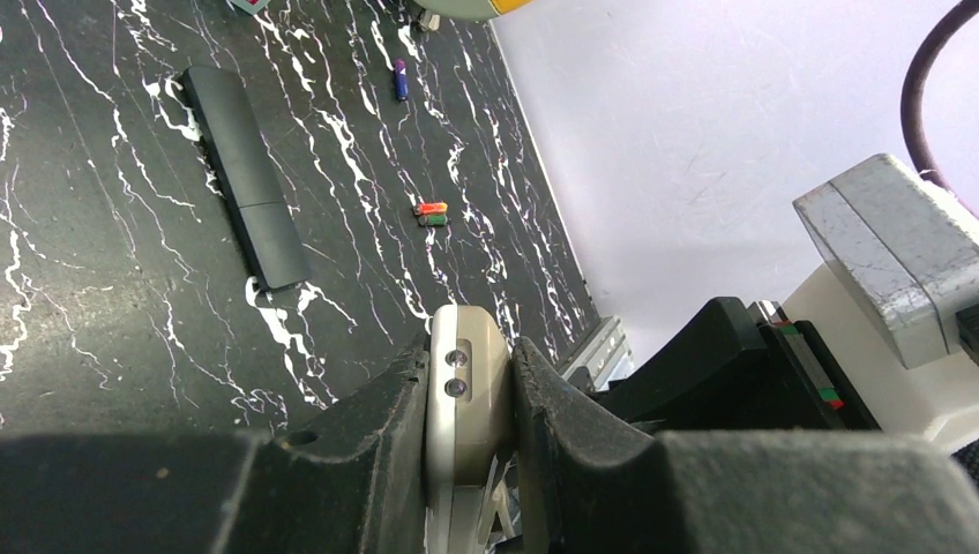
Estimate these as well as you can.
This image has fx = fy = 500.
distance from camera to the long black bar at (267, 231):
32.6 centimeters
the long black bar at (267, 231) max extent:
15.2 centimeters
